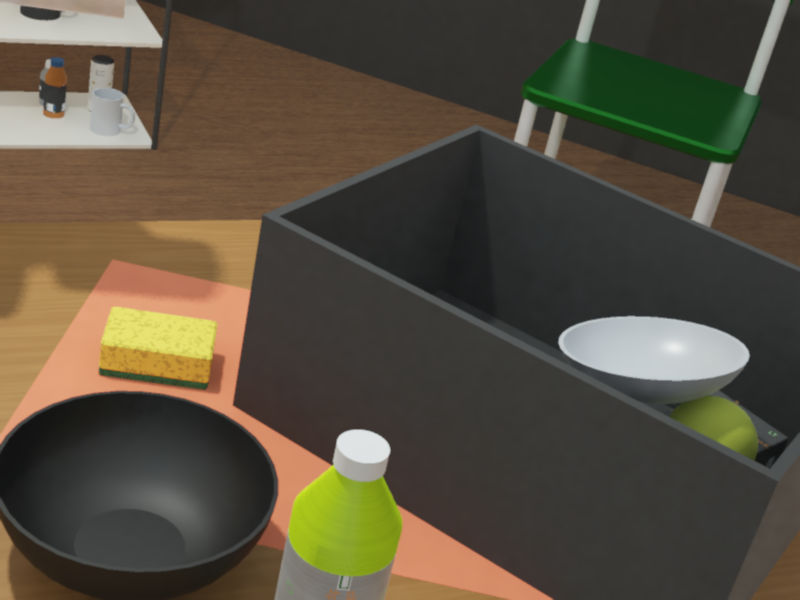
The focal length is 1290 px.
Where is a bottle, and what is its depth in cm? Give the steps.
Position in the image: (343, 528)
Endpoints: (292, 509), (401, 531)
Apparent span = sqrt((401 - 292)**2 + (531 - 509)**2) = 111 px
True span ~ 6.3 cm
Depth = focal length * true span / apparent span = 1290 * 6.3 / 111 = 73.2 cm
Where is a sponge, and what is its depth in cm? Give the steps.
Position in the image: (157, 348)
Endpoints: (102, 340), (212, 356)
Apparent span = sqrt((212 - 102)**2 + (356 - 340)**2) = 111 px
True span ~ 8.5 cm
Depth = focal length * true span / apparent span = 1290 * 8.5 / 111 = 98.8 cm
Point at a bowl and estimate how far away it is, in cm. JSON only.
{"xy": [134, 493], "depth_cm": 89.4}
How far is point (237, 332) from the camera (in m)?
1.106
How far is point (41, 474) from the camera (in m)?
0.861
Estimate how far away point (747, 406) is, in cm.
108.9
